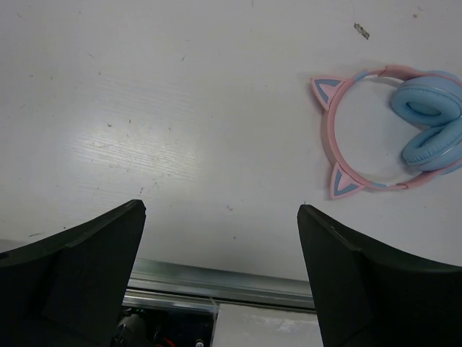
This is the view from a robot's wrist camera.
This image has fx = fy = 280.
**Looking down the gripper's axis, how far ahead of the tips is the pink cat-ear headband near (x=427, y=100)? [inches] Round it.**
Roughly 9 inches.

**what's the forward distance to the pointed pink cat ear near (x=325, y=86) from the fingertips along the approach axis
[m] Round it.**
Roughly 0.27 meters.

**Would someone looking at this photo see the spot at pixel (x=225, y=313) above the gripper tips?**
No.

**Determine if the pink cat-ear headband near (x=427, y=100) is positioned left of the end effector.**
No.

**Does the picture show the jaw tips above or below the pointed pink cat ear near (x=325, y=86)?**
Below.

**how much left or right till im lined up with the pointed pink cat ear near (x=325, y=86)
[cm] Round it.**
Right by 14 centimeters.

